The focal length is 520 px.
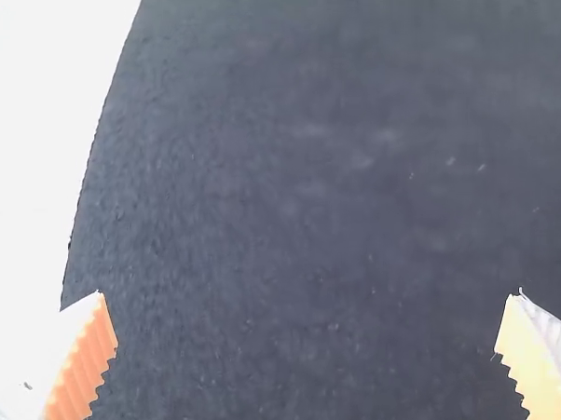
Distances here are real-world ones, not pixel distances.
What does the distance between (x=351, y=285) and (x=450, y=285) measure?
7.1 cm

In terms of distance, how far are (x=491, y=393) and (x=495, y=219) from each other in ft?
0.435

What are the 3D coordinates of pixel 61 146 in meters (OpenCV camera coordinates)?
(-0.197, -0.058, 0.418)

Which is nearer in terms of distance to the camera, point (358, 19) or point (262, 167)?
point (262, 167)

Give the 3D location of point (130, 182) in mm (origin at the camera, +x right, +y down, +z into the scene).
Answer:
(-117, -22, 385)

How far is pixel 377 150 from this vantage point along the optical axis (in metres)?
0.389

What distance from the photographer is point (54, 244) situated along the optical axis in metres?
0.380

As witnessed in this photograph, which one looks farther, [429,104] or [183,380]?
[429,104]

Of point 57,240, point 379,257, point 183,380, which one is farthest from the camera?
point 57,240

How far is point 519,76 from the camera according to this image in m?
0.420

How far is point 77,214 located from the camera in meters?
0.373

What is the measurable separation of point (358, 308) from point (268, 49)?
0.781ft

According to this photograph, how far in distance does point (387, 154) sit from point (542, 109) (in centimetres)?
16.3

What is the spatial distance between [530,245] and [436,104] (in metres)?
0.141

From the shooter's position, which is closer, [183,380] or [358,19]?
[183,380]

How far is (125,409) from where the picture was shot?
1.023ft

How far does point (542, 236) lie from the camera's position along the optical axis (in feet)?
1.164

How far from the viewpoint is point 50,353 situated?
10.0 centimetres

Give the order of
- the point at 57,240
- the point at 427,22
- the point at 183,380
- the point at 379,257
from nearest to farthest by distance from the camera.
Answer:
1. the point at 183,380
2. the point at 379,257
3. the point at 57,240
4. the point at 427,22

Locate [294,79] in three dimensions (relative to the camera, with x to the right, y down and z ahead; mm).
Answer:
(11, -109, 420)

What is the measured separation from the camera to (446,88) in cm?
41.4

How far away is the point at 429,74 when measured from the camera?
0.421 metres

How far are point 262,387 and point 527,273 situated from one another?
0.209 meters
